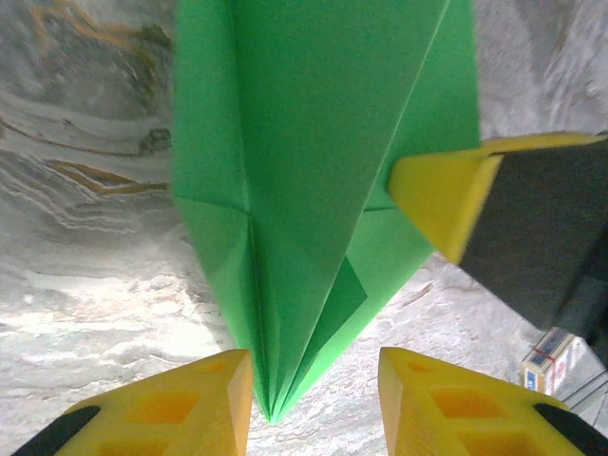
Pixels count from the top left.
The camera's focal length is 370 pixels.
<question>How far is it from the fingertips to the thin bright green paper sheet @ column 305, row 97? I need it in inches.</question>
<answer>3</answer>
